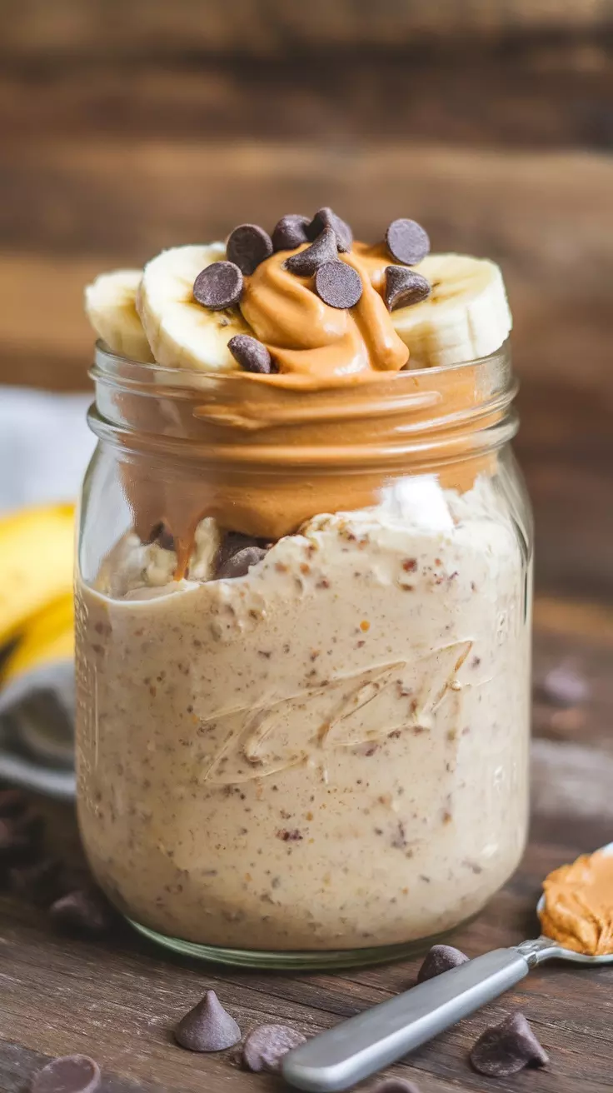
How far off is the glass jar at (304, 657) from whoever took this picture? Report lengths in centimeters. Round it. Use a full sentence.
The photo places the glass jar at (304, 657) at a depth of 34 cm.
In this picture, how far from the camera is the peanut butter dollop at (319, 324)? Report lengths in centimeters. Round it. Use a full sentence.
Relative to the camera, the peanut butter dollop at (319, 324) sits at a depth of 34 cm.
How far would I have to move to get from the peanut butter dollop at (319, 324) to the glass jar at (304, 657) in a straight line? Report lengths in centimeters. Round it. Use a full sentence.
In the real scene, the peanut butter dollop at (319, 324) and the glass jar at (304, 657) are separated by 6 cm, point to point.
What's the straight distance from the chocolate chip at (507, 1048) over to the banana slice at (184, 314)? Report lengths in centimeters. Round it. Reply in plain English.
Straight-line distance, the chocolate chip at (507, 1048) to the banana slice at (184, 314): 14 cm.
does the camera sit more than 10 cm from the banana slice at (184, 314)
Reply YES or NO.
YES
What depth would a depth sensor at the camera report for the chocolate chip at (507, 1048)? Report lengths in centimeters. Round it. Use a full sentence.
From the viewpoint of this photo, the chocolate chip at (507, 1048) is 33 cm away.
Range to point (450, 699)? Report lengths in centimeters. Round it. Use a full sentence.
Point (450, 699) lies at roughly 35 cm from the camera.
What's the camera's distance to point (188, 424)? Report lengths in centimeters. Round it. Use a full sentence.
The estimated depth of point (188, 424) from the camera is 34 cm.
